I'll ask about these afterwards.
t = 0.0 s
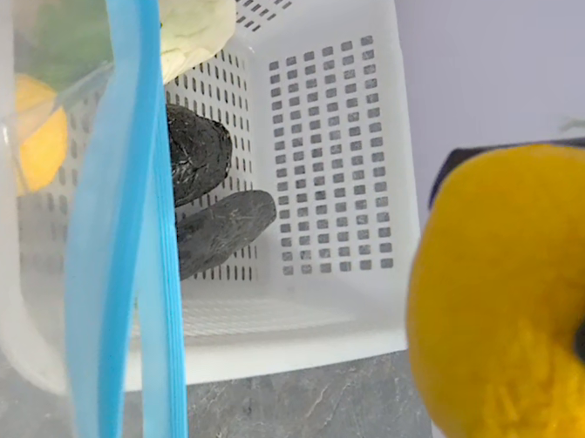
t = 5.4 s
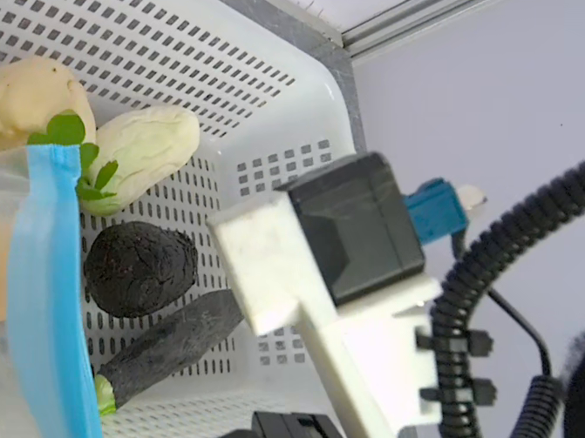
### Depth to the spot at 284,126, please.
Roughly 51.2 centimeters.

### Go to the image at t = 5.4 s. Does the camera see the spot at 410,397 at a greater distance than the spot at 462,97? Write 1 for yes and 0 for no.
0

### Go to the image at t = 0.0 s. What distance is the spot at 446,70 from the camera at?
Around 81.8 centimeters.

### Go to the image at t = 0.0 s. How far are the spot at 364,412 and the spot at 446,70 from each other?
Around 41.6 centimeters, point to point.

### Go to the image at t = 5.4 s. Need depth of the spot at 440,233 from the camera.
Looks like 17.1 centimeters.

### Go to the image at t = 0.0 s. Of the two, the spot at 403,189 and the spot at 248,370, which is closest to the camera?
It looks like the spot at 248,370 is nearer.

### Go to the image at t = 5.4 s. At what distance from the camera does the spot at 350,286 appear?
Roughly 15.7 centimeters.

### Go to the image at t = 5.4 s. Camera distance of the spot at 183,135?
41.9 centimeters or so.

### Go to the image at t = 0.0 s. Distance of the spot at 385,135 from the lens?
Depth: 47.0 centimeters.

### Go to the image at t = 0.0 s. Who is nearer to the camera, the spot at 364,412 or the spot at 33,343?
The nearer one is the spot at 33,343.

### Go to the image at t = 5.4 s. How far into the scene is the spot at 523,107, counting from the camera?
I'd say 79.8 centimeters.

